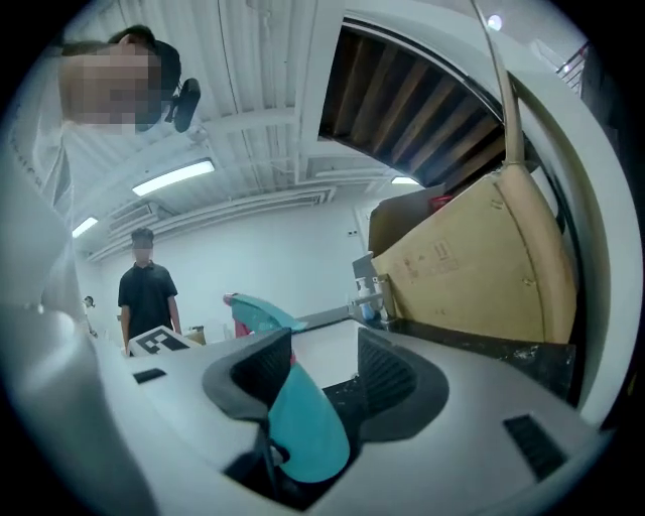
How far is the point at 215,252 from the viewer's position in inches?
89.25

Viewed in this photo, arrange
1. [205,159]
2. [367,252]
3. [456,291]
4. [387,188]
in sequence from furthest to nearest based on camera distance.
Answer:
[387,188], [367,252], [205,159], [456,291]

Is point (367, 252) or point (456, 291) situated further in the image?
point (367, 252)

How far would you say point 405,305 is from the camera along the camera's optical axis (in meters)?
0.449

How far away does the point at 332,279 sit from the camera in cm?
249.4

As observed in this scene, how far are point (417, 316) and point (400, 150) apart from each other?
181.9cm

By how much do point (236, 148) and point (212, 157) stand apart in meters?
0.330

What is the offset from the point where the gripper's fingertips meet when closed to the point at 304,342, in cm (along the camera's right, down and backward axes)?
(-6.0, 27.6, -42.7)

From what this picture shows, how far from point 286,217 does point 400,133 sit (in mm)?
2056

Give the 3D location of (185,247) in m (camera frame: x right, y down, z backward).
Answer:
(-2.434, -0.153, -2.188)

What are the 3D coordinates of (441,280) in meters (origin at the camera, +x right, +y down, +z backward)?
(0.259, 0.054, -0.279)

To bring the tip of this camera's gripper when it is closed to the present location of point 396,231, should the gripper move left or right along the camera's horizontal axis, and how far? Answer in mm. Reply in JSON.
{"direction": "right", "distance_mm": 301}

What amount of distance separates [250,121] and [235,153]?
1.904ft

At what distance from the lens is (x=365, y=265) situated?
44.24 inches

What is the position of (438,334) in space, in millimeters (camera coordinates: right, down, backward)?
(279, 187, -289)

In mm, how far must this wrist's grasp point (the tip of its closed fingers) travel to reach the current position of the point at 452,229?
284

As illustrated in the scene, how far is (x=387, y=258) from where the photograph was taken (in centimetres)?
47.0

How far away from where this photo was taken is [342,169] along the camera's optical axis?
212.5 cm

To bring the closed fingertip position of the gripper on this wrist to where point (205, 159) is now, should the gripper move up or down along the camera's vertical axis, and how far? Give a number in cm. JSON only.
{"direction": "up", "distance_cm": 107.3}

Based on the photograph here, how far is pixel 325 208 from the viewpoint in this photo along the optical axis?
8.884ft

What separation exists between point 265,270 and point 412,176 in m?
2.507

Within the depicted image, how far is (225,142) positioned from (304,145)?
37.36 inches

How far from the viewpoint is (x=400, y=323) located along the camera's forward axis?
0.444 metres

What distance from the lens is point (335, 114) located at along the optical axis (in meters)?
1.311

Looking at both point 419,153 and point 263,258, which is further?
point 263,258

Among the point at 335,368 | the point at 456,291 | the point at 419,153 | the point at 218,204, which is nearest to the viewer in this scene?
the point at 456,291
